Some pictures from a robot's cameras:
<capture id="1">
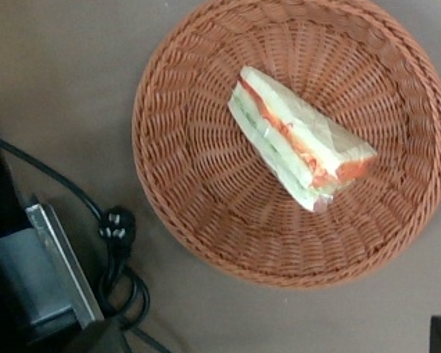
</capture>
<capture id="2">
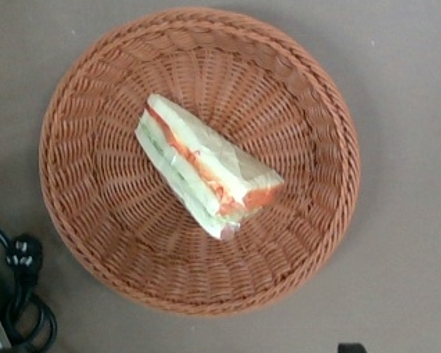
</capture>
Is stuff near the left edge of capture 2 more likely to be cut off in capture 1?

No

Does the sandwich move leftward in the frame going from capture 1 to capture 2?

Yes

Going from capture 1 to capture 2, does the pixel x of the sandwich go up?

No

